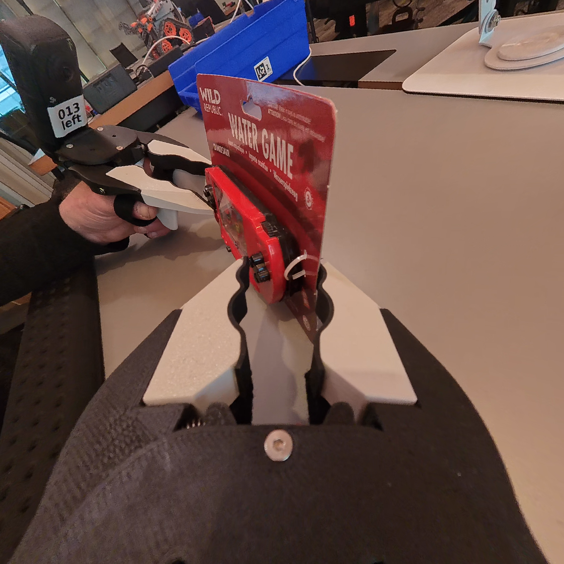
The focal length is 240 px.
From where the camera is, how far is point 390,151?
0.875 feet

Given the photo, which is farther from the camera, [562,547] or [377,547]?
[562,547]

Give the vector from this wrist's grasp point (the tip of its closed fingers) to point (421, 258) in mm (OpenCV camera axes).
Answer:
(108, -3, 31)

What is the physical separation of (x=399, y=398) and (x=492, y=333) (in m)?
0.123

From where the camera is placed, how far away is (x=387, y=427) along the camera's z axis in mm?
56

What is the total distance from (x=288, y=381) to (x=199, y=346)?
0.112m

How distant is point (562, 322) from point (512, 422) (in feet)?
0.213

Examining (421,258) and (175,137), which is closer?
(421,258)

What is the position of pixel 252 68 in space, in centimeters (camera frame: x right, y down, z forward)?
(-6.4, -46.0, 51.0)

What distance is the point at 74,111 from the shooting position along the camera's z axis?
22.5cm

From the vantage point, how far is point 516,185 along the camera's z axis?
0.616 feet

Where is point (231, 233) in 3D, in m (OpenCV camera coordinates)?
(-0.041, -0.039, 0.194)

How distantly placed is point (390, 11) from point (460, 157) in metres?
3.268

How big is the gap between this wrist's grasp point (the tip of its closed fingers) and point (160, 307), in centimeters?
18.4

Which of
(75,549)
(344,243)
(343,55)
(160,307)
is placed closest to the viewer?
(75,549)

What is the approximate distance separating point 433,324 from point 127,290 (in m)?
0.338

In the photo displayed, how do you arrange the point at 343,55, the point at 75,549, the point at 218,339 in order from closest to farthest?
the point at 75,549
the point at 218,339
the point at 343,55

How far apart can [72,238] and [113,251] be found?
4.8 centimetres

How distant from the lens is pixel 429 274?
17.5cm

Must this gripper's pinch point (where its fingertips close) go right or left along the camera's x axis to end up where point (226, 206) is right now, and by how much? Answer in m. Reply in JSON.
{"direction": "left", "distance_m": 0.043}

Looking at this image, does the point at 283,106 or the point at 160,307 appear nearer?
the point at 283,106

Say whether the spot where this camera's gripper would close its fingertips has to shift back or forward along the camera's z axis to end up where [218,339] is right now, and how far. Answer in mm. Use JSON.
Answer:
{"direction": "back", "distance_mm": 73}

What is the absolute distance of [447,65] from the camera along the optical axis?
31.2cm

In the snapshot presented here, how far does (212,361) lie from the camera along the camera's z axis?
0.072 meters

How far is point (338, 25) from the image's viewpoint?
2209mm

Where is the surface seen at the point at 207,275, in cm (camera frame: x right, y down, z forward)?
(-8.4, -0.8, 26.7)

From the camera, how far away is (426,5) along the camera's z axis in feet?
8.194
